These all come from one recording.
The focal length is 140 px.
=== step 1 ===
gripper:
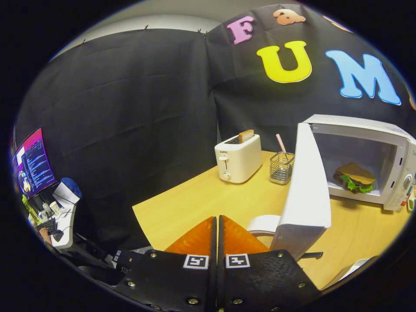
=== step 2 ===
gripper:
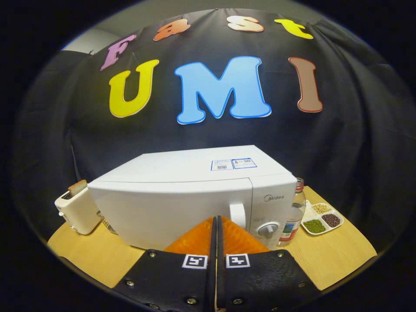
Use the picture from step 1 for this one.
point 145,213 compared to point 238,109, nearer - Point 145,213.
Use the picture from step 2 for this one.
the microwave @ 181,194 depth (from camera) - 178 millimeters.
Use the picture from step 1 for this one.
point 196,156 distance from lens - 1012 millimeters.
